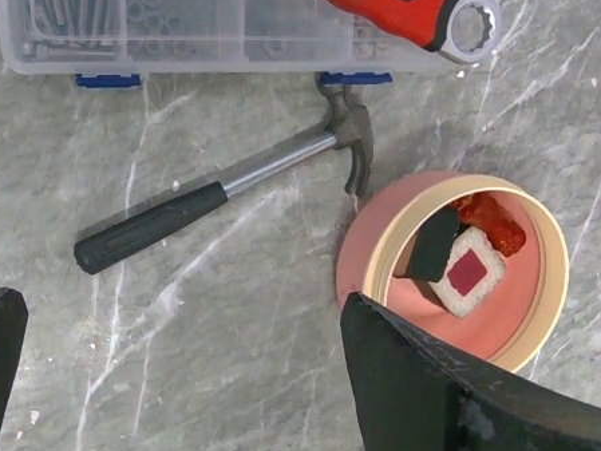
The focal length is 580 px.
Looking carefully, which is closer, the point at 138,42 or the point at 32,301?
the point at 138,42

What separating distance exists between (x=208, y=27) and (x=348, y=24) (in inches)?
2.50

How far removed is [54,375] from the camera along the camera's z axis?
0.942ft

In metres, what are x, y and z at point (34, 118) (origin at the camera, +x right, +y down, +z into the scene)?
(-0.126, -0.051, 0.259)

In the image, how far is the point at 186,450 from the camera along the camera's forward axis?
0.326 m

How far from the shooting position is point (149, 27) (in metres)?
0.234

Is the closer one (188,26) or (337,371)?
(188,26)

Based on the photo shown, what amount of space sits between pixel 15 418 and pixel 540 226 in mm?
296

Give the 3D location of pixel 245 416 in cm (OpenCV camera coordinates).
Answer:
(-3.3, 11.2, 33.6)

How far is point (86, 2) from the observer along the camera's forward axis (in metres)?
0.223

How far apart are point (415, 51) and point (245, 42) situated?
8.0cm

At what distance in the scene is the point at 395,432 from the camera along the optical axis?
111 millimetres

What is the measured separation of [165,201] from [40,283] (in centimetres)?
7.6

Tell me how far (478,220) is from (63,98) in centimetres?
22.8

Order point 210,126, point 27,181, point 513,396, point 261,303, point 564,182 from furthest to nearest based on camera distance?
1. point 564,182
2. point 261,303
3. point 210,126
4. point 27,181
5. point 513,396

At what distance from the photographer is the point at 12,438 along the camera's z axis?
0.285 metres

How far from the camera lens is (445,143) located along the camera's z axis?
1.148 ft

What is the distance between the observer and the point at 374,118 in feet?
1.079

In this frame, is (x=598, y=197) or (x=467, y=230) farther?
(x=598, y=197)

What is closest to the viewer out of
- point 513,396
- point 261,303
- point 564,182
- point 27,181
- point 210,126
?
point 513,396

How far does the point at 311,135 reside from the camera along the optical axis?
0.316 meters

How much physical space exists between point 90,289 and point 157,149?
0.080 m

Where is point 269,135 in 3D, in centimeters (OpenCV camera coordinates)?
(-1.7, -4.7, 30.7)
